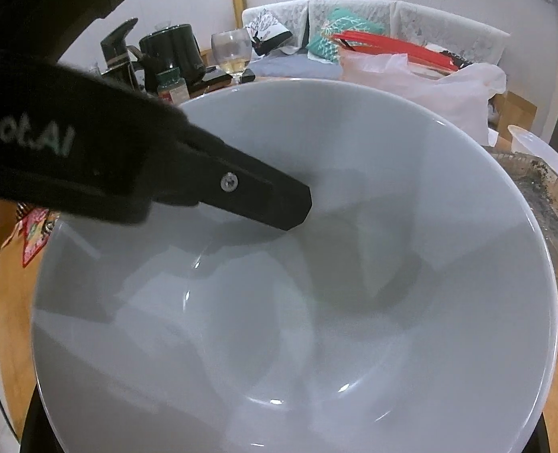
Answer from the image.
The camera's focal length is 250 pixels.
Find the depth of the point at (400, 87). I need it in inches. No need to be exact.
approximately 7 inches
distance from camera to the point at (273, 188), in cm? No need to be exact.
approximately 8 centimetres
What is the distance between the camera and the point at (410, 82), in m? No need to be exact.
approximately 0.18 metres
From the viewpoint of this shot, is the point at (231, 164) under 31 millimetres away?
no
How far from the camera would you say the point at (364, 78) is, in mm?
approximately 214 millimetres
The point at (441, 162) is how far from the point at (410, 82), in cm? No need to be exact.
approximately 16 centimetres
